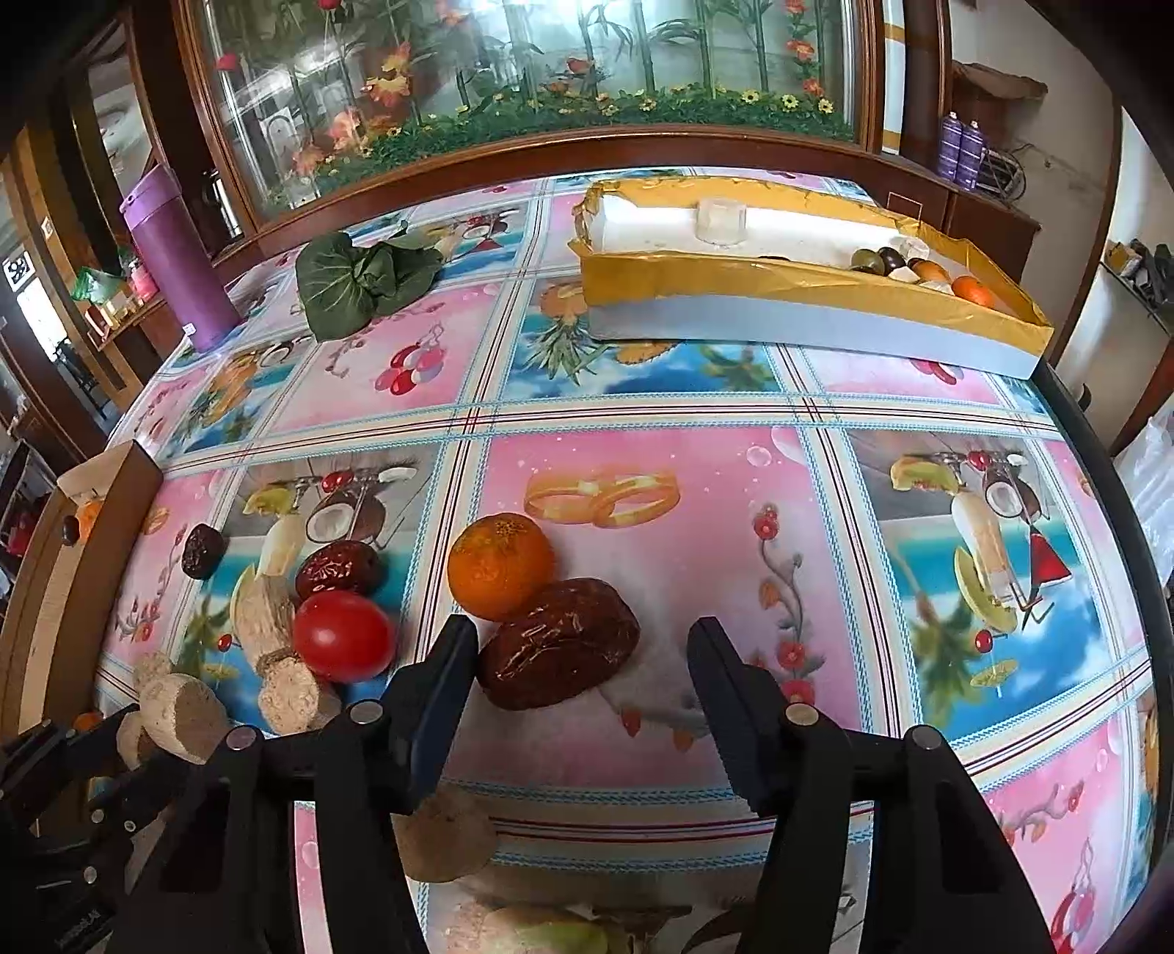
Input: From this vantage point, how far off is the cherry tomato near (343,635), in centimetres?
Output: 11.2 cm from the camera.
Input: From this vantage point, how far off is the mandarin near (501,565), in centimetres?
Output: 12.0 cm from the camera.
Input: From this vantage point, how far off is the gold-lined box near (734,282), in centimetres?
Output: 16.7 cm from the camera.
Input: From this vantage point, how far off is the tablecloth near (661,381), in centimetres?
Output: 19.0 cm from the camera.
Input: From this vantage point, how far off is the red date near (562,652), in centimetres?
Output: 10.7 cm from the camera.
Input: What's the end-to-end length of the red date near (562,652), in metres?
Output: Somewhere around 0.044 m.
